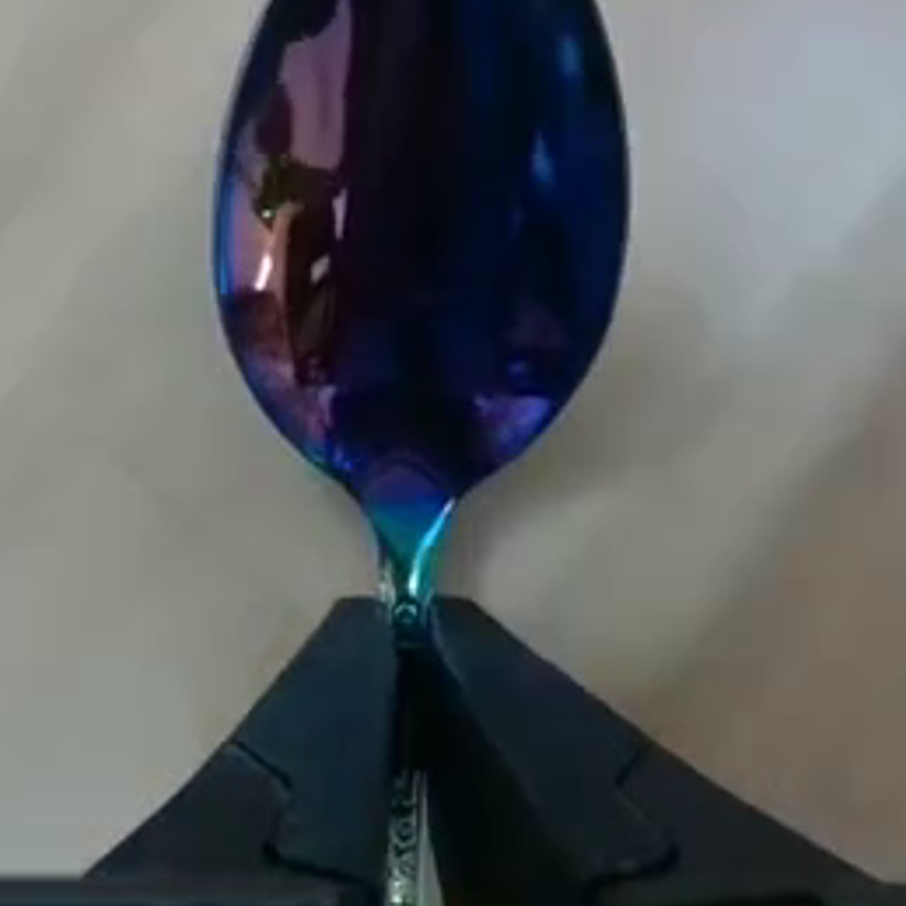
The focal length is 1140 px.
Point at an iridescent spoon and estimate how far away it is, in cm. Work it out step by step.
Location: (425, 190)
Opposite edges: (215, 250), (620, 250)
Apparent size = 620 - 215 = 405 px
Real size ≈ 3.5 cm
Depth = focal length · real size / apparent size = 1140 · 3.5 / 405 = 9.9 cm
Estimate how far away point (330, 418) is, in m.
0.101
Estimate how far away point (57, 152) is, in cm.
11.2
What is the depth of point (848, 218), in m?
0.107
